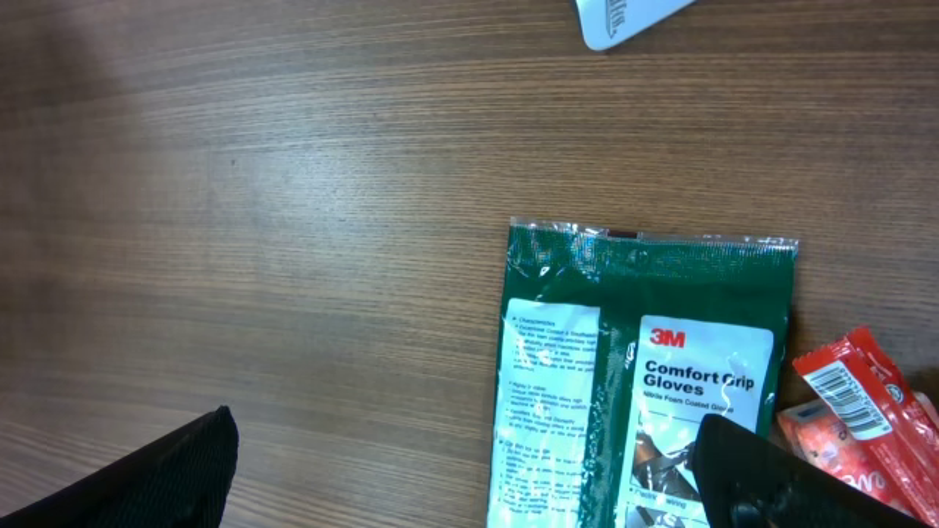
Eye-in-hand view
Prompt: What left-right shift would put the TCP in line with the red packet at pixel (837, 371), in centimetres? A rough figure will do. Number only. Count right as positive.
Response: 16

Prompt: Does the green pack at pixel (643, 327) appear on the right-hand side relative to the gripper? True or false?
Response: True

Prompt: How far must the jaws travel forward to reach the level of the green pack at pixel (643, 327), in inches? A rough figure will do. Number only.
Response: 5

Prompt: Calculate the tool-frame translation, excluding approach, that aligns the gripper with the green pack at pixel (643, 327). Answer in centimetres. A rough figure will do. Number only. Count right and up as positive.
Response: (9, -6)

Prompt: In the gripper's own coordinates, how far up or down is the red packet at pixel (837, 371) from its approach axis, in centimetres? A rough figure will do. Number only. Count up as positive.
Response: -6

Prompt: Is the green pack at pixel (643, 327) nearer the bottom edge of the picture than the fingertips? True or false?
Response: False

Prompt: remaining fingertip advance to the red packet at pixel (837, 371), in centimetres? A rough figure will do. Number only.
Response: 9

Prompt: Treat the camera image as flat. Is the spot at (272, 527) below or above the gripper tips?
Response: Below

